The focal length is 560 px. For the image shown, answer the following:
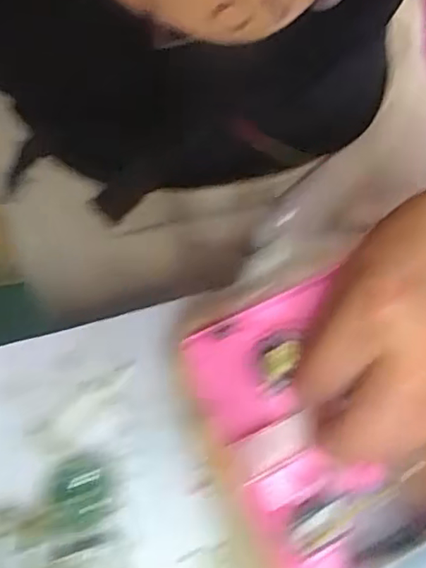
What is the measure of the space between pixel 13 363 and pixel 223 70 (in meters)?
0.22

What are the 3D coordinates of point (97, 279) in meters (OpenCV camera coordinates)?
(-0.080, -0.003, 0.408)

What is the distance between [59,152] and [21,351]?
0.14m

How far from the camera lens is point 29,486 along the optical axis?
0.29m

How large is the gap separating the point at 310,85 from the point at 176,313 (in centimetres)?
18.6

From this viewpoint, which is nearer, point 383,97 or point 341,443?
point 341,443

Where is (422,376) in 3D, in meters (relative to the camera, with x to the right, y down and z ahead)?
(0.076, 0.034, 0.197)

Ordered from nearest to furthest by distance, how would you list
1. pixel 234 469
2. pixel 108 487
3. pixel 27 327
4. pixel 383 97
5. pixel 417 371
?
pixel 417 371
pixel 234 469
pixel 108 487
pixel 383 97
pixel 27 327

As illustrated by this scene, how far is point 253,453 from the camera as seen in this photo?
260 millimetres

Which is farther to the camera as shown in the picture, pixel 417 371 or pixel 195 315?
pixel 195 315

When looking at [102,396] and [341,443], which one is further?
[102,396]

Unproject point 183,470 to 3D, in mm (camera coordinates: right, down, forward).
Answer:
(-14, 95, 293)

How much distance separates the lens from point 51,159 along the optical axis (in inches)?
15.16

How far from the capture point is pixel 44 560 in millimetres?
277

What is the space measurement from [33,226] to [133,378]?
0.609 ft

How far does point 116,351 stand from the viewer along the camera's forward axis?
30.9 cm

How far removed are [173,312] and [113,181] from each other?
0.370ft

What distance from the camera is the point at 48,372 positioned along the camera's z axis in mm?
307

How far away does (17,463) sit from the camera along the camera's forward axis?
29.6 cm

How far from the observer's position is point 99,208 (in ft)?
1.22

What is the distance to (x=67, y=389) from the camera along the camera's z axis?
30.5cm

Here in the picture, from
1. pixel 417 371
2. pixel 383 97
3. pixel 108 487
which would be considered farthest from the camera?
pixel 383 97

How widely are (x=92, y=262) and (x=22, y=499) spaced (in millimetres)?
170
